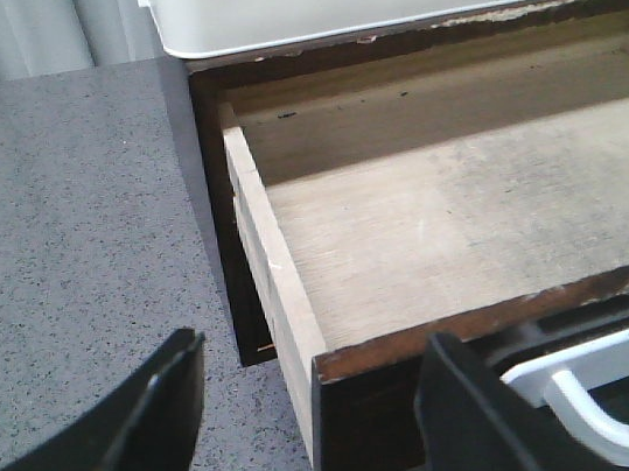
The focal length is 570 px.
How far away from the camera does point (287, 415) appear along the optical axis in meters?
0.355

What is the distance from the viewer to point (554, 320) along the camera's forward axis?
0.174 meters

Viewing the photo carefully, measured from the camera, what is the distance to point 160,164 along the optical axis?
55.7 centimetres

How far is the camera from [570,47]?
16.08 inches

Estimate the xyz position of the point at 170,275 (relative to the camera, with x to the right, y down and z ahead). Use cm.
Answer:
(-11.0, 3.1, 44.5)

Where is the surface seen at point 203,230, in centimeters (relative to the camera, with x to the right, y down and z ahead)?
(-8.0, -0.4, 41.6)

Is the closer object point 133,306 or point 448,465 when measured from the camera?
point 448,465

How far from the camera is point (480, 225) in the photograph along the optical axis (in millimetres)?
303

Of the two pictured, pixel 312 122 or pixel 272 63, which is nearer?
pixel 272 63

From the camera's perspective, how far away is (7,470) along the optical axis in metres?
0.067

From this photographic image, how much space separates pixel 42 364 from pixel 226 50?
260mm

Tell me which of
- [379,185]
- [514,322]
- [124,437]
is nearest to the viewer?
[124,437]

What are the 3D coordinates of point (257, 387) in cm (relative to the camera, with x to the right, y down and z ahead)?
(-3.6, 9.6, 37.0)

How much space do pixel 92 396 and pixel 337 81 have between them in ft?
0.834

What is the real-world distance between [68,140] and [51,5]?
18.8 centimetres

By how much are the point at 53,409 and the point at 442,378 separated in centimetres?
33.2

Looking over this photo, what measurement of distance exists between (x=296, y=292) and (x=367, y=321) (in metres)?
0.080

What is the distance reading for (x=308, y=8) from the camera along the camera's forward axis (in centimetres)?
25.0

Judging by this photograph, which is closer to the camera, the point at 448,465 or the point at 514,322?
the point at 448,465

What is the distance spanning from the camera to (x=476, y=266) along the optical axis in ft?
0.931

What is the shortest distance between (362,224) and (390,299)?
5.1cm

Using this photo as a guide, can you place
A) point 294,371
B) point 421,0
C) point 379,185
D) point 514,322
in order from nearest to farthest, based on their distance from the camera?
point 514,322 < point 294,371 < point 421,0 < point 379,185

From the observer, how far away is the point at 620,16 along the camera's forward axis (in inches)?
15.95
